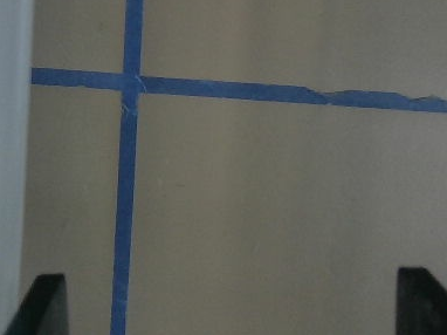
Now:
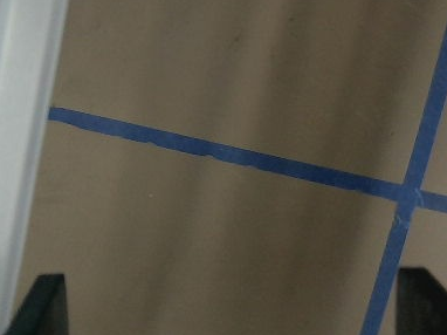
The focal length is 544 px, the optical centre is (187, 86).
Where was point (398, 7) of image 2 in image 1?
out of view
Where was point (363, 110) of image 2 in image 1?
[69, 5]
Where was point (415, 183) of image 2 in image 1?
[134, 69]
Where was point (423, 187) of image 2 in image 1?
[142, 73]
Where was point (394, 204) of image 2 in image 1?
[119, 93]
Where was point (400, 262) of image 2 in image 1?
[137, 150]
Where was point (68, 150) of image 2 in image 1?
out of view
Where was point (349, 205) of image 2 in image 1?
[76, 102]
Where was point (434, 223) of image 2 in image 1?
[160, 106]
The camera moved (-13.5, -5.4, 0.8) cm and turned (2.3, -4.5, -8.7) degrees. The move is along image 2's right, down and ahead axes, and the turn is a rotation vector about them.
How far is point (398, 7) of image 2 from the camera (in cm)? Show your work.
Same point in image 1: out of view, so can't triangulate
Depth by eye: about 29.6 cm
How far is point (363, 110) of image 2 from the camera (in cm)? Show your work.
Same point in image 1: (69, 5)
Lens distortion: small
Corrected for the turn = (69, 5) rotated by (-2.3, 4.5, 8.7) degrees = (125, 15)
Shift in x = 125 - 363 = -238 px
Pixels from centre = 125 - 187 = -62 px
Depth = (focal length * move right - pixels from centre * move ahead) / shift = (544 * (-13.5) - (-62) * 0.8) / (-238) = (-7344 - (-49.6)) / (-238) = -7294.4 / (-238) = 30.6 cm
